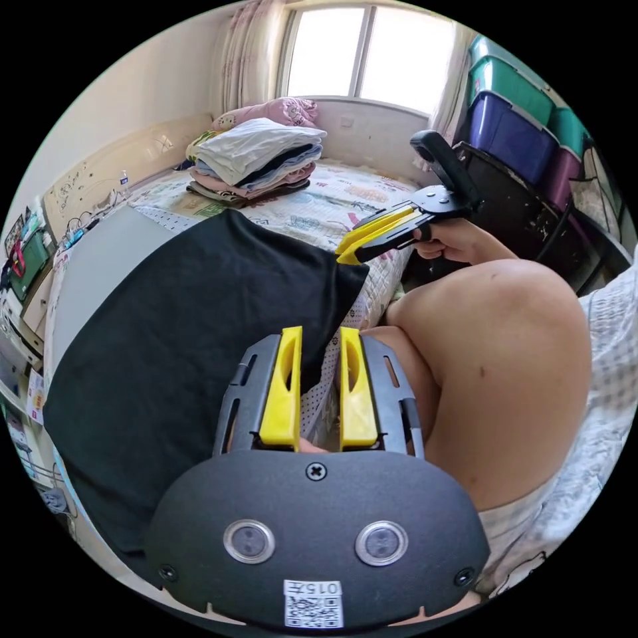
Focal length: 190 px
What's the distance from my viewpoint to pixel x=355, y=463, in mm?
Looks like 46 mm.
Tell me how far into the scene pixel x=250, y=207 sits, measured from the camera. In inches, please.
The depth is 15.7 in.
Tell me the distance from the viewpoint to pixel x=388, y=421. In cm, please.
Approximately 6.4 cm.
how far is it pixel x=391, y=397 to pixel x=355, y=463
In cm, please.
It comes to 3.4 cm.
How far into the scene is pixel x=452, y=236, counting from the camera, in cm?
I'd estimate 15.9 cm.
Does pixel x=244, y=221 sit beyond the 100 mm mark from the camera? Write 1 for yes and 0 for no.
1
